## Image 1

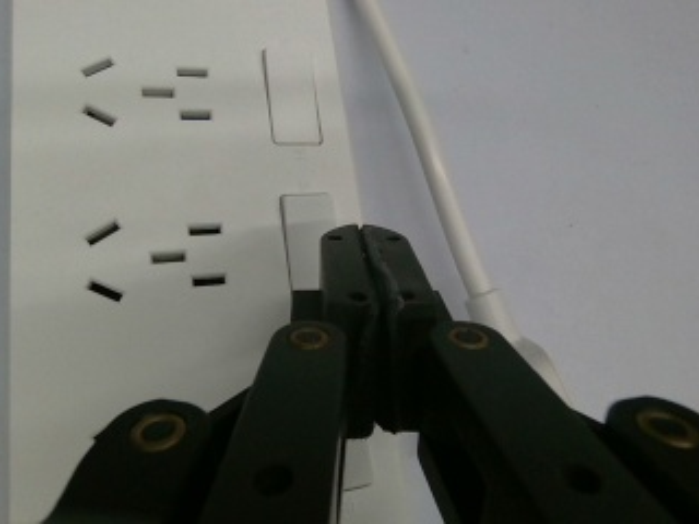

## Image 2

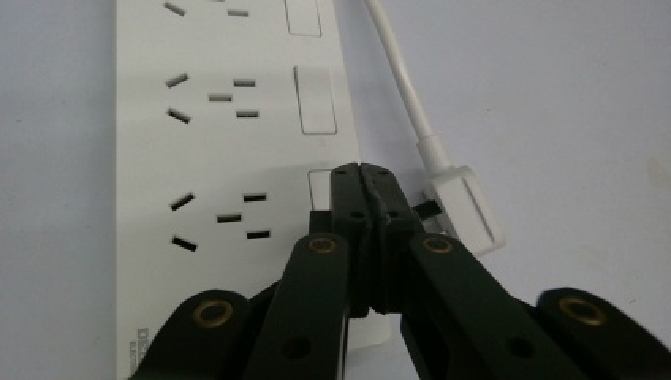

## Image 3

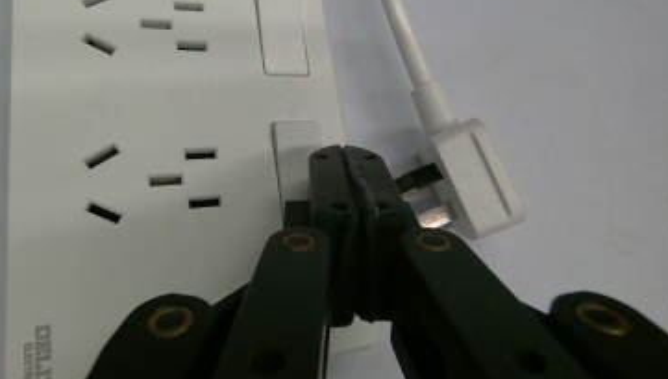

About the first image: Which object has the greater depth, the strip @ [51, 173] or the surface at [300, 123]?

the surface at [300, 123]

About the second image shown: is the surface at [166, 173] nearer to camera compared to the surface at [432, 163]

yes

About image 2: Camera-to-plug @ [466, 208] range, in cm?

13.2 cm

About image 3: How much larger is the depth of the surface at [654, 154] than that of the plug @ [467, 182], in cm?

8.6 cm

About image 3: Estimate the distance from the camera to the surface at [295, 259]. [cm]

6.9 cm

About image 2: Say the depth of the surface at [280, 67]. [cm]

13.4 cm

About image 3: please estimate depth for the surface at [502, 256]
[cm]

16.1 cm

